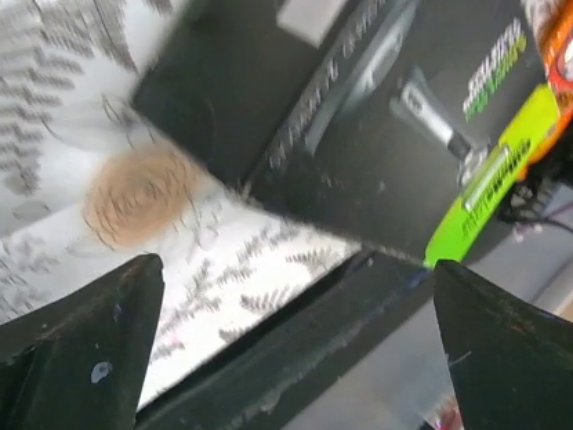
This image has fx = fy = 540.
Which lies at the greater depth: the spot at pixel (315, 46) or the spot at pixel (64, 112)?
Looks like the spot at pixel (64, 112).
Which lies at the greater depth: the spot at pixel (472, 83) or the spot at pixel (113, 60)?
Looks like the spot at pixel (472, 83).
Which lies at the greater depth: the spot at pixel (50, 43) or the spot at pixel (209, 315)?
Looks like the spot at pixel (209, 315).
Less than 20 cm from the camera: is that where the spot at pixel (28, 197) is? (Y/N)
Y
